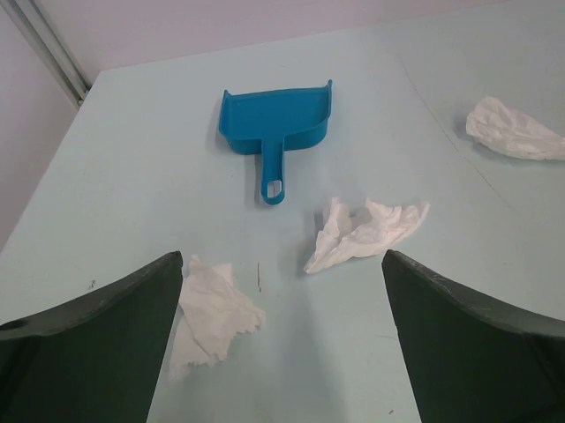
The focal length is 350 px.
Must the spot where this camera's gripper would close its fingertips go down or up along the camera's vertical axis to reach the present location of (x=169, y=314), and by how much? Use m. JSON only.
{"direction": "down", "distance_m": 0.021}

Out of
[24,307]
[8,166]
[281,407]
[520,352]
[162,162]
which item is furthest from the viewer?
[8,166]

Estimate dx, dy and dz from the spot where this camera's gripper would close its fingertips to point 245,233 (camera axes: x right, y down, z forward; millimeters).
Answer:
(-31, -1, 139)

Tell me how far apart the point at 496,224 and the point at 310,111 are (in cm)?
21.4

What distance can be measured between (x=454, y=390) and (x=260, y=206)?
233 mm

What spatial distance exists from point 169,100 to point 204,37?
125 millimetres

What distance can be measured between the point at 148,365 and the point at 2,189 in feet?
1.26

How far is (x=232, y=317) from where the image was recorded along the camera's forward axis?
23.9 cm

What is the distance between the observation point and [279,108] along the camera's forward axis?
38.7 cm

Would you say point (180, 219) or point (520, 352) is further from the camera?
point (180, 219)

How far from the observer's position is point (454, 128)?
0.34 metres

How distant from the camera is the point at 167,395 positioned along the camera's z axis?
21.7 cm

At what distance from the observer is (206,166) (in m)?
0.35

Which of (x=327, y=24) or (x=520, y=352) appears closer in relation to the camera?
(x=520, y=352)

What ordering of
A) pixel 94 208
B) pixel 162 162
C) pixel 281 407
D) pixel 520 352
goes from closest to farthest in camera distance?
pixel 520 352, pixel 281 407, pixel 94 208, pixel 162 162

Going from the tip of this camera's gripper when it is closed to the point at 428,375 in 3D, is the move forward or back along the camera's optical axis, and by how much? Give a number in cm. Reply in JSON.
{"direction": "back", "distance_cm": 4.6}

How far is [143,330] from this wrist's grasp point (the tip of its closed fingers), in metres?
0.06

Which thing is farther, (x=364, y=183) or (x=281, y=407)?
(x=364, y=183)

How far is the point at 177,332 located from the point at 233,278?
0.180 ft

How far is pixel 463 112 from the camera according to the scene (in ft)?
1.14

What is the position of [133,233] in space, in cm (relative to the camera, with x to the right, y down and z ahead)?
(-13.5, 1.7, 30.7)

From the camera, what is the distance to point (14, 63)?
41.9cm

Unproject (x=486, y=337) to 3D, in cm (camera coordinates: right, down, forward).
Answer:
(4.3, 2.6, 7.3)

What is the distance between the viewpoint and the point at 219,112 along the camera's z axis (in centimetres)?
40.6

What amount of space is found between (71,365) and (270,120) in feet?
1.09

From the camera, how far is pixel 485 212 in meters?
0.27

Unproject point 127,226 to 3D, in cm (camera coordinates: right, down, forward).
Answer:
(-14.4, 1.1, 31.3)
